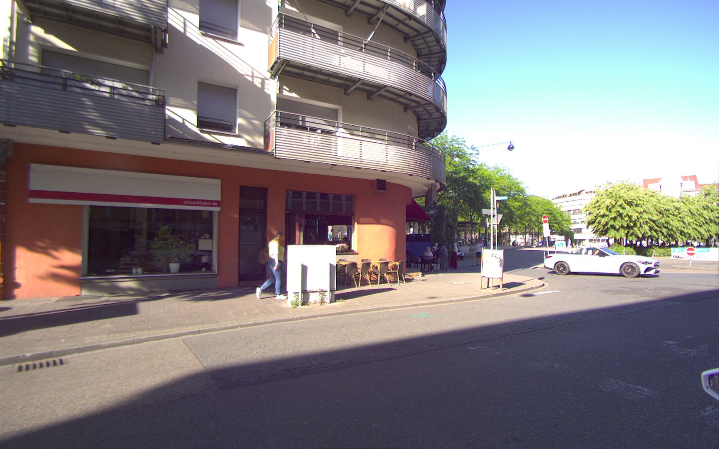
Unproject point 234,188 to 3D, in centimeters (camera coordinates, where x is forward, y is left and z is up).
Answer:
(1154, 400, 116)

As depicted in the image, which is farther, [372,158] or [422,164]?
[422,164]

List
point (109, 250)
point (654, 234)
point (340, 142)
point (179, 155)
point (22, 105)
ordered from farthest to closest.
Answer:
point (654, 234) > point (109, 250) > point (340, 142) > point (179, 155) > point (22, 105)

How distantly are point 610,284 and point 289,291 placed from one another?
11575mm

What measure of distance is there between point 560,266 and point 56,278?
20149mm

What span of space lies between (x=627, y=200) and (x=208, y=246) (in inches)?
1496

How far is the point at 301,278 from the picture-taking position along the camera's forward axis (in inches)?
348

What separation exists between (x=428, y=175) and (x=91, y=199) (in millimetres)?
10711

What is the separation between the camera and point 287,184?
12.4 meters

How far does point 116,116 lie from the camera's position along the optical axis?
879 cm

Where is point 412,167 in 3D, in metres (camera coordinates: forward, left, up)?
(13.31, -1.83, 2.07)

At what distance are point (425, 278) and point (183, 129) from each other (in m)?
9.31

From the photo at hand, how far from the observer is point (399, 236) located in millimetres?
15077

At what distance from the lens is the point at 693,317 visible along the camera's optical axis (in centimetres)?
724

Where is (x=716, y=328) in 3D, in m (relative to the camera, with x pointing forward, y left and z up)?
(6.25, -6.02, -1.66)

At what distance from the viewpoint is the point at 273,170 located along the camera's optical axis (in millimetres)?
12162

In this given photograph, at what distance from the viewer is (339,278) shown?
523 inches

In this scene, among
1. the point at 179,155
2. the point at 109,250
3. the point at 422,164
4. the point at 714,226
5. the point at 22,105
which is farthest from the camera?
the point at 714,226

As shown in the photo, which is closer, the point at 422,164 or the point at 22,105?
the point at 22,105

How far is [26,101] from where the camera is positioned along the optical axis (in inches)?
316

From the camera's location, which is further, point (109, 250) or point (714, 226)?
point (714, 226)

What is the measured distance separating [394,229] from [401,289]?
3999 millimetres

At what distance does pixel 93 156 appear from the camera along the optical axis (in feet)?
32.0
